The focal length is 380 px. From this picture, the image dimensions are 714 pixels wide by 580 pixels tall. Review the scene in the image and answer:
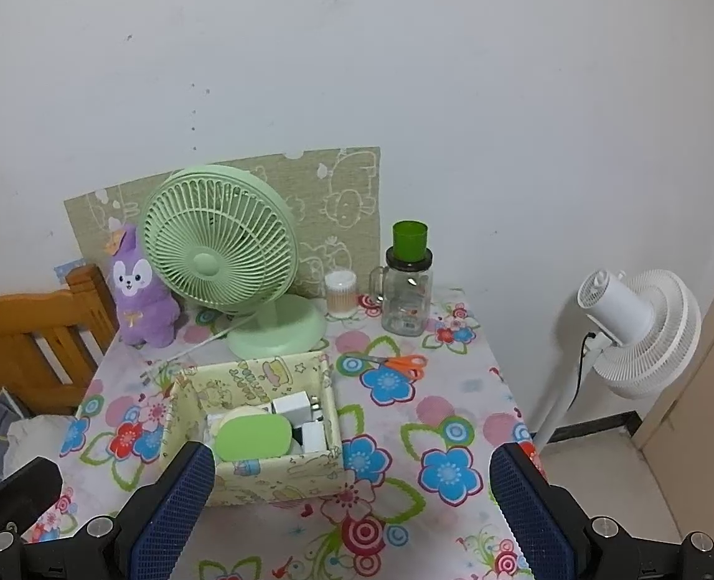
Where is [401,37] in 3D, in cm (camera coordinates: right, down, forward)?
(7.0, -40.0, 50.4)

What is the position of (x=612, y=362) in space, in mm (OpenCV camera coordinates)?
(536, 133, 662)

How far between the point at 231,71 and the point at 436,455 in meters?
0.63

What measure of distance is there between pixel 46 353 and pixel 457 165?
1.04m

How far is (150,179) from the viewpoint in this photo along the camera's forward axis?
58.7cm

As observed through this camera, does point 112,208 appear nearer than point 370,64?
No

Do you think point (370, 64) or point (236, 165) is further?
point (236, 165)

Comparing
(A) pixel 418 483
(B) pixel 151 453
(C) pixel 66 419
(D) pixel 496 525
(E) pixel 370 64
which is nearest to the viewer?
(D) pixel 496 525

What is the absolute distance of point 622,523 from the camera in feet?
2.96

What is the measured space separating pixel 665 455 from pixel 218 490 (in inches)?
58.21

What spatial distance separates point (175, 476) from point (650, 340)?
80.7 centimetres

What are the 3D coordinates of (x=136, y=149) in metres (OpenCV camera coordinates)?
(-0.373, -0.256, 0.552)

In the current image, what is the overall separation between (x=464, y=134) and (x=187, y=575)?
75.4cm

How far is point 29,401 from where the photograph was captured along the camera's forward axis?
78.1 centimetres

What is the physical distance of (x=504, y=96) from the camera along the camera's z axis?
565 millimetres

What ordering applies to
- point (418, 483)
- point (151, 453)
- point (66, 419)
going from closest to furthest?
point (418, 483)
point (151, 453)
point (66, 419)

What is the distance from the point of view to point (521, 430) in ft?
1.53

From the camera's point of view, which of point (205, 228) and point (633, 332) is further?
point (633, 332)

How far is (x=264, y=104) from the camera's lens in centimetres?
54.8

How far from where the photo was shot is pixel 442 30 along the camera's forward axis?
49.8cm

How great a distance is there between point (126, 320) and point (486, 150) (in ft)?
2.33

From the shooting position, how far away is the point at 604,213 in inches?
27.52

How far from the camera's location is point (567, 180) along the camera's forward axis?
0.66m
